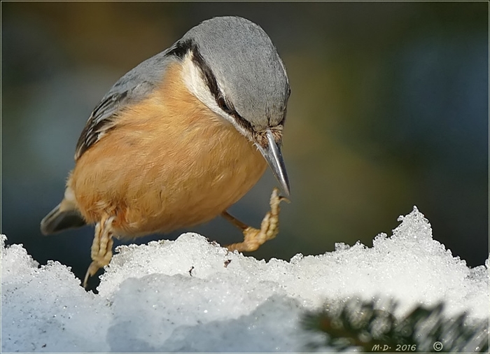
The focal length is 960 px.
### Teleop here, how wide is the nuthatch so I can set the jaws (meters)?
roughly 0.062 metres

